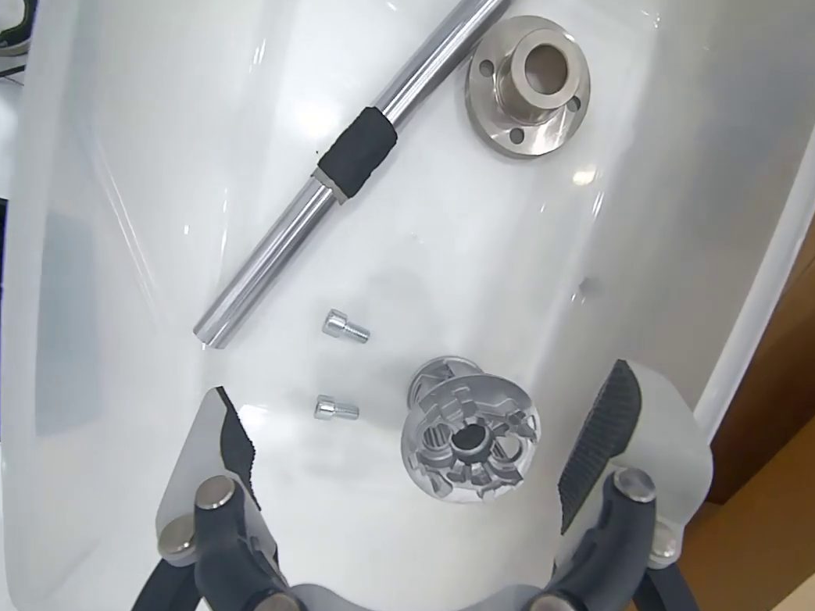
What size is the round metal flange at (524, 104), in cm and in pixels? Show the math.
True size: about 6.0 cm
Edges: (516, 156), (540, 17)
Size in the image = sqrt((540 - 516)^2 + (156 - 17)^2) = 141 px
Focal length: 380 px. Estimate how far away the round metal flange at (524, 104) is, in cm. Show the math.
Depth = focal length * true size / size in the image = 380 * 6.0 / 141 = 16.2 cm
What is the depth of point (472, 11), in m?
0.157
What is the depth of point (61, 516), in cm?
20.1
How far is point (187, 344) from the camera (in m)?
0.186
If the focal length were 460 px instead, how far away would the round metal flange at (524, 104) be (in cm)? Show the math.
Depth = focal length * true size / size in the image = 460 * 6.0 / 141 = 19.6 cm
